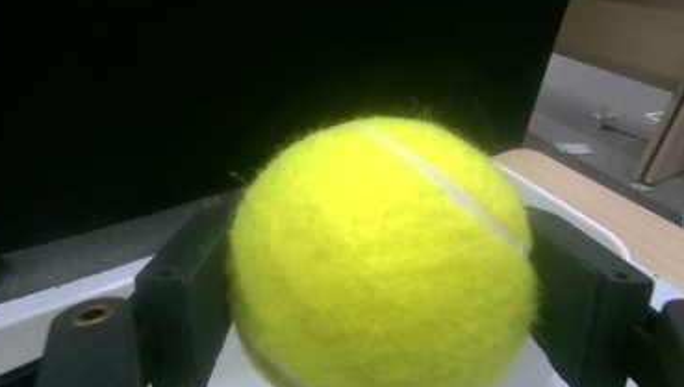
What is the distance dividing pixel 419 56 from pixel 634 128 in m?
1.305

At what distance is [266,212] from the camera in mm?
76

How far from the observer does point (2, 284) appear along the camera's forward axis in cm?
114.8

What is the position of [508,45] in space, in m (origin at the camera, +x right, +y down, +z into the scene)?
(0.472, -0.420, 1.150)

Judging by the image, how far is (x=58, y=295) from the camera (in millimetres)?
265

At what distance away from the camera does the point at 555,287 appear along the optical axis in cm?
8.0

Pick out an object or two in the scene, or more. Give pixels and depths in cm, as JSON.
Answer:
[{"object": "wooden tabletop", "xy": [649, 247], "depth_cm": 33.0}, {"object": "ball", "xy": [380, 276], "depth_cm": 6.7}]

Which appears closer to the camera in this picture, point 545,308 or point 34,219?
point 545,308

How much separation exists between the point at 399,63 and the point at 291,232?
3.427 feet

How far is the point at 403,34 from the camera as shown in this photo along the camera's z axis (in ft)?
3.295

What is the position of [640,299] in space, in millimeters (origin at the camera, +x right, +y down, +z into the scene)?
(50, 18, 67)

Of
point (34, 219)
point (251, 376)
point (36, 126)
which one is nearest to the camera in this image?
point (251, 376)

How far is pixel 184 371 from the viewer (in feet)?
0.221

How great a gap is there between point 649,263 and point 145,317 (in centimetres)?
37.1

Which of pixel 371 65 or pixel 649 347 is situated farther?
pixel 371 65

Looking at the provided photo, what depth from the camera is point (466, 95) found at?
4.056 feet

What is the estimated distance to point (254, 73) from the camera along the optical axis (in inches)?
33.23

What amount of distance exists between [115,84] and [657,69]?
1.602 meters
